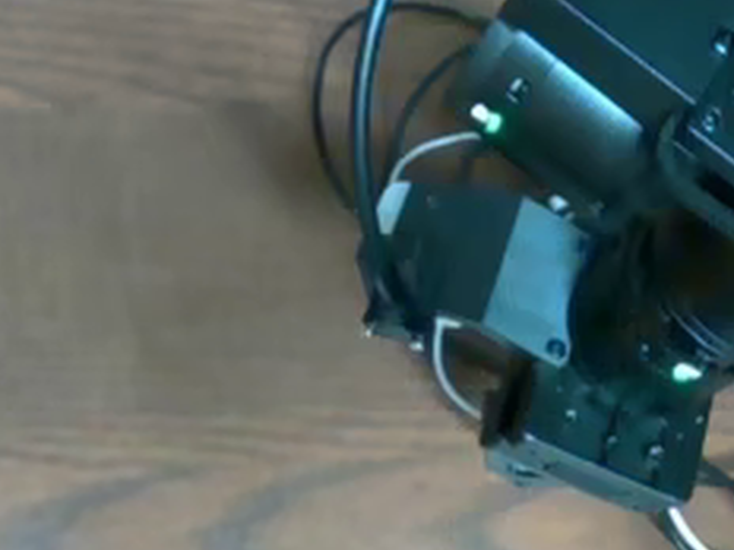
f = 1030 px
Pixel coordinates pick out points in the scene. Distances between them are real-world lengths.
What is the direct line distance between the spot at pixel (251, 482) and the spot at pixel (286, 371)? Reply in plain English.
Measured point to point, the spot at pixel (251, 482) and the spot at pixel (286, 371) are 5.6 cm apart.
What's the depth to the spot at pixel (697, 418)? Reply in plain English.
The range from the camera to the spot at pixel (697, 418) is 34.0 cm.
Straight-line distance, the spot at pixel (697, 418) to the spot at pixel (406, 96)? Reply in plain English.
Measured point to point, the spot at pixel (697, 418) and the spot at pixel (406, 96) are 26.9 cm apart.
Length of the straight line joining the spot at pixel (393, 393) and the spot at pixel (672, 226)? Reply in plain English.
The spot at pixel (672, 226) lies at a distance from the spot at pixel (393, 393) of about 23.4 cm.
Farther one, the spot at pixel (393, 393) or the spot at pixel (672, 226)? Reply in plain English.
Between the spot at pixel (393, 393) and the spot at pixel (672, 226), the more distant from the lens is the spot at pixel (393, 393).
